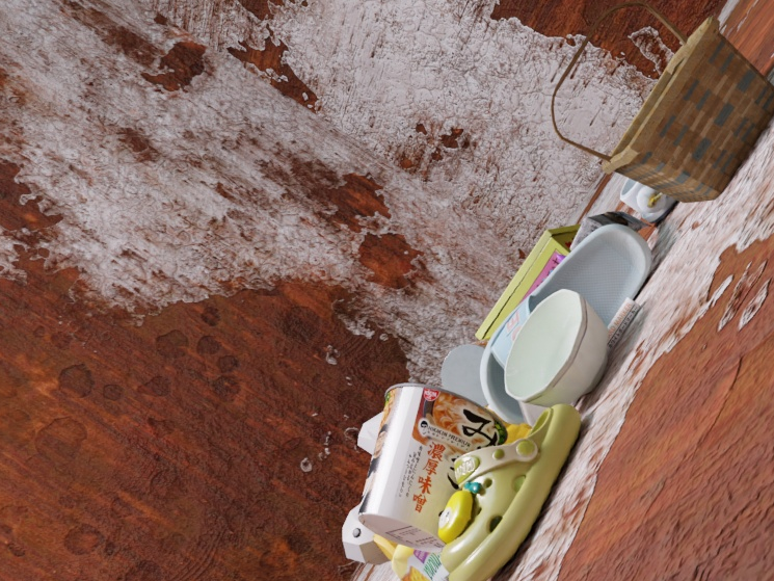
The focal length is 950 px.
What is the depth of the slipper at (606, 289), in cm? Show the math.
Edge pixels: (635, 230), (491, 408)
Real size across the line of sight ≈ 23.9 cm
Apparent size = √((635 - 491)² + (408 - 230)²) = 229 px
Distance from the camera = focal length · real size / apparent size = 950 · 23.9 / 229 = 99.1 cm
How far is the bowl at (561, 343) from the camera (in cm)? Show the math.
Edge pixels: (555, 291), (555, 405)
Real size across the line of sight ≈ 10.8 cm
Apparent size = 405 - 291 = 114 px
Distance from the camera = focal length · real size / apparent size = 950 · 10.8 / 114 = 90.0 cm
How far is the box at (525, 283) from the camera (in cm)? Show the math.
Edge pixels: (569, 225), (481, 343)
Real size across the line of sight ≈ 23.2 cm
Apparent size = √((569 - 481)² + (343 - 225)²) = 147 px
Distance from the camera = focal length · real size / apparent size = 950 · 23.2 / 147 = 149.9 cm
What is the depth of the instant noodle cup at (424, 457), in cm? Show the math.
Edge pixels: (456, 394), (386, 538)
Real size across the line of sight ≈ 14.9 cm
Apparent size = √((456 - 386)² + (538 - 394)²) = 160 px
Distance from the camera = focal length · real size / apparent size = 950 · 14.9 / 160 = 88.5 cm
